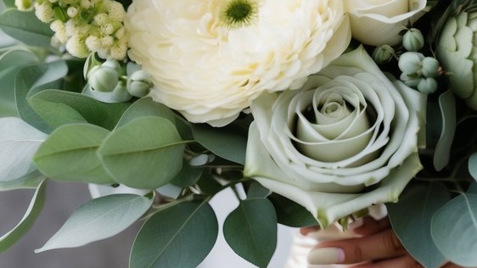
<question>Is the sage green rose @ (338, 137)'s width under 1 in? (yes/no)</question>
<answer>No.</answer>
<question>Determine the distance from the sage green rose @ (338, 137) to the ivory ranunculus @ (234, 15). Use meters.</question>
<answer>Around 0.070 m.</answer>
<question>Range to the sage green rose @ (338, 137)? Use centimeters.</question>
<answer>Around 53.6 cm.</answer>
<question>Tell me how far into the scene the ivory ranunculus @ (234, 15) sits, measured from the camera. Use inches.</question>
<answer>Around 22.2 in.</answer>
